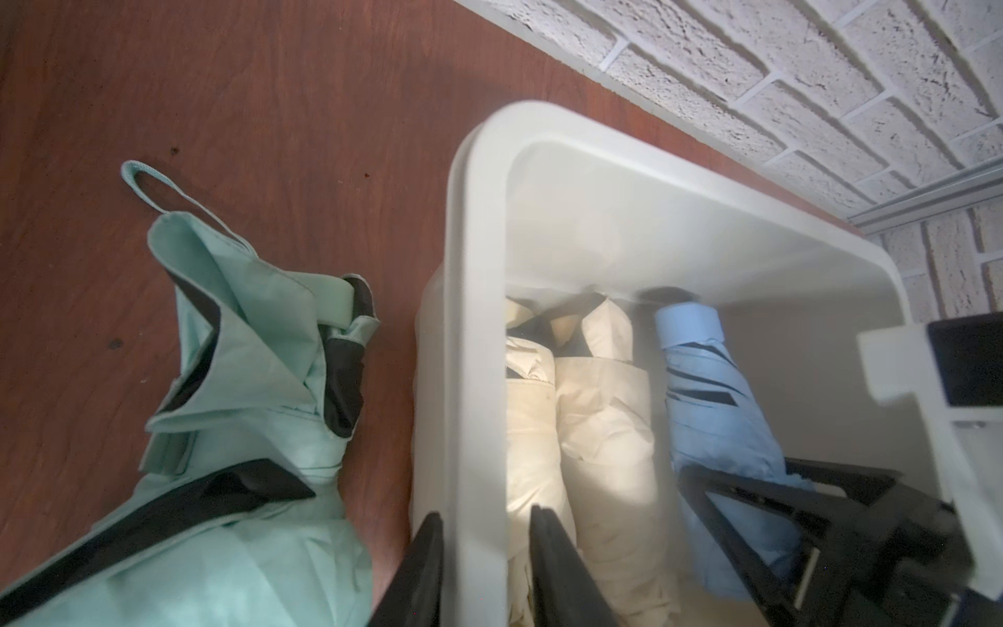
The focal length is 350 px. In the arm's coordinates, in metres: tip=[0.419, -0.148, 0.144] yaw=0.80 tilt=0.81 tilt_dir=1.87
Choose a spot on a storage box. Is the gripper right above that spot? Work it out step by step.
Storage box: at (576, 212)
Spot straight below the gripper: (396, 461)
Error right in the image ≈ 0.042 m
Error up in the image ≈ 0.101 m
Image right, in the arm's axes = (cos(yaw), sin(yaw)) = (cos(0.80), sin(0.80)) = (0.697, 0.717)
Image up, in the arm's axes = (-sin(yaw), cos(yaw)) = (-0.717, 0.697)
Move = error right × image right + error up × image up = 0.042 × (0.697, 0.717) + 0.101 × (-0.717, 0.697) = (-0.043, 0.101) m
Goal = tip + move = (0.419, -0.148) + (-0.043, 0.101) = (0.376, -0.047) m
Length of the move = √((-0.043)² + 0.101²) = 0.110 m
Lined up (within 0.02 m)? 0.110 ≥ 0.02, so no
